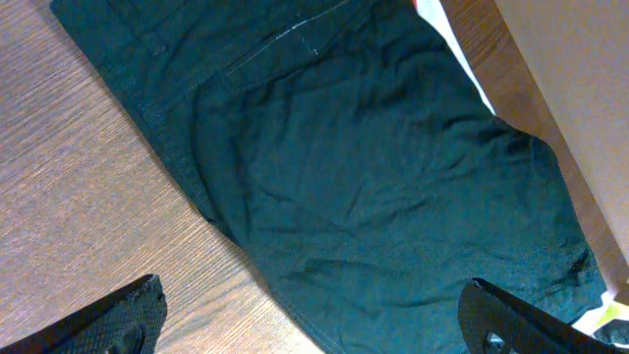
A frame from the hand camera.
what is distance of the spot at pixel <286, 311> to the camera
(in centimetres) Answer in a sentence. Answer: It's about 28.6 cm away.
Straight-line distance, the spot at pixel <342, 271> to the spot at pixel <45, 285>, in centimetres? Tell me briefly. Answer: Close to 22.6 cm.
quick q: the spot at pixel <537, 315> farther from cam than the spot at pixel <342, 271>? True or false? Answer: False.
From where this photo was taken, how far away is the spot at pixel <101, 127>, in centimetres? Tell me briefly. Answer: 23.3 cm, roughly.
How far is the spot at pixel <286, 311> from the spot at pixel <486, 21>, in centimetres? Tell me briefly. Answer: Just about 36.3 cm.
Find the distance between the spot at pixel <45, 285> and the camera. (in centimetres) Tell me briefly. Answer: About 22.7 cm from the camera.
